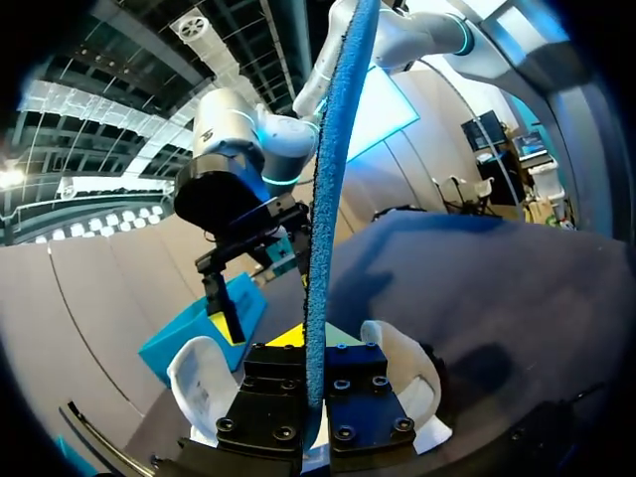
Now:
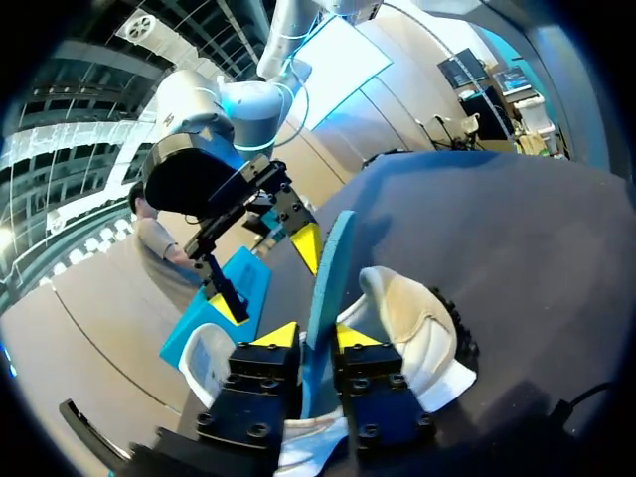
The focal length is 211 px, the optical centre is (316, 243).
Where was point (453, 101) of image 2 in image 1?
[471, 163]
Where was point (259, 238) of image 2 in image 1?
[260, 267]
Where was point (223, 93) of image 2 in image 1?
[260, 123]
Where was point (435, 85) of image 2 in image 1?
[456, 146]
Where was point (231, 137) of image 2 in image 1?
[260, 168]
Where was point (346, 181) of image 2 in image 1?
[355, 230]
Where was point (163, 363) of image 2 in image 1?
[140, 361]
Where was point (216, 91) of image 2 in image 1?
[254, 119]
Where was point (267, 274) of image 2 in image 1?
[263, 304]
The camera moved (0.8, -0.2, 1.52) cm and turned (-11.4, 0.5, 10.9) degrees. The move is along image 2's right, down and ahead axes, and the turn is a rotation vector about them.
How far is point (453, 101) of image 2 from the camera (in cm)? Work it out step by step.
Match in image 1: (471, 163)
Lens distortion: too large to triangulate
Depth ~ 158.3 cm
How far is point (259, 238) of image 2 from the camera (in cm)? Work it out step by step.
Match in image 1: (260, 267)
Lens distortion: small
Without the rotation = (260, 267) rotated by (11.4, -0.5, -10.9) degrees = (260, 235)
Parallax in y = 235 - 238 = -3 px, too small to triangulate
Depth ~ 207.6 cm
